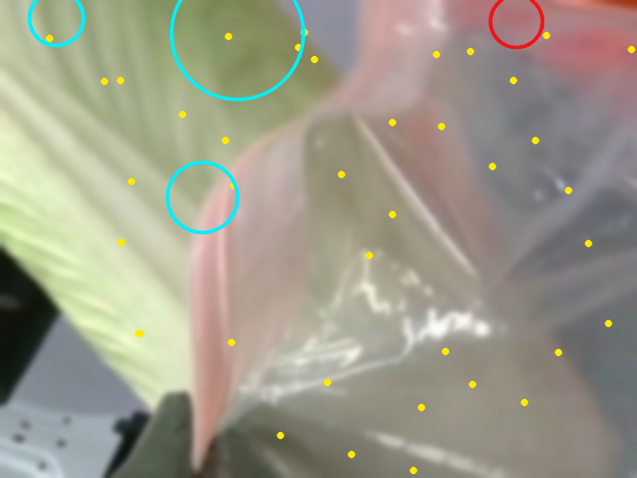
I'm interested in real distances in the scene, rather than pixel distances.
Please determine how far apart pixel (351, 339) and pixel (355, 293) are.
0.8cm
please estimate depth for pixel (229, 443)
11.6cm
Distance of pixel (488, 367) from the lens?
15.1cm
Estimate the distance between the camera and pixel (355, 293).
15.0cm
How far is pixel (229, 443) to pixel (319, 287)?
4.0cm
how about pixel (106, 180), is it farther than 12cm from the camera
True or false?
true
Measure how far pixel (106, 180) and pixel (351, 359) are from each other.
5.7cm
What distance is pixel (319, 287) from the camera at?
14.9cm
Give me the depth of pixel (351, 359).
14.5cm
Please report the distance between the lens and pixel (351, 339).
14.7cm
